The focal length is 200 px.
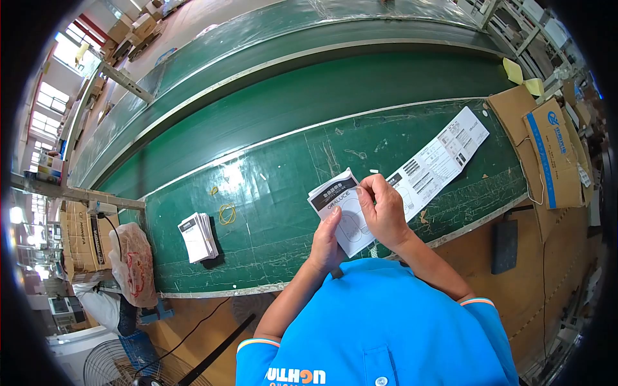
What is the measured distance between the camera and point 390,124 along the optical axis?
0.52 meters

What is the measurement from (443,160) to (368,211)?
0.36 m

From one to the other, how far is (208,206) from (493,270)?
5.686 ft

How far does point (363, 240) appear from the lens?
0.31 m

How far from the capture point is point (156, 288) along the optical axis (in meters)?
0.55

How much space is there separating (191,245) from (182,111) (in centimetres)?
50.2

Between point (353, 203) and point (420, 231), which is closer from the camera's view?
point (353, 203)

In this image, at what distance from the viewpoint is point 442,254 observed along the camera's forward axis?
1.23 meters

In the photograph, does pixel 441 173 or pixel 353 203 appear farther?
pixel 441 173

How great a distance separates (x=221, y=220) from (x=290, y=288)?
0.34 m

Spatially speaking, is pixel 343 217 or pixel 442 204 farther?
pixel 442 204

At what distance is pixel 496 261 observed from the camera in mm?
904

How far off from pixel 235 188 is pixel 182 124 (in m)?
0.40

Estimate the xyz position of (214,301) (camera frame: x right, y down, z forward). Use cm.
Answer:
(-82.9, 86.5, 132.1)

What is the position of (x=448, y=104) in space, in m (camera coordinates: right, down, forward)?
(0.464, -0.321, 0.508)

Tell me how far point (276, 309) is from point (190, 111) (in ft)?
2.40

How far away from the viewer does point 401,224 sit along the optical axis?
0.28 m

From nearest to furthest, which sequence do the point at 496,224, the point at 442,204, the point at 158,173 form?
1. the point at 442,204
2. the point at 158,173
3. the point at 496,224

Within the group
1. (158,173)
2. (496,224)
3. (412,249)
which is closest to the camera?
(412,249)

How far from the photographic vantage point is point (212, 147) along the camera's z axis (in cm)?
59.2

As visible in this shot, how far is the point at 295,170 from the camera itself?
53.3 cm

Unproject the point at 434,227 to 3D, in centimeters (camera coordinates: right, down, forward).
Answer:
(33.0, 8.3, 46.7)

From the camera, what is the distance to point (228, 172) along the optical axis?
558 millimetres
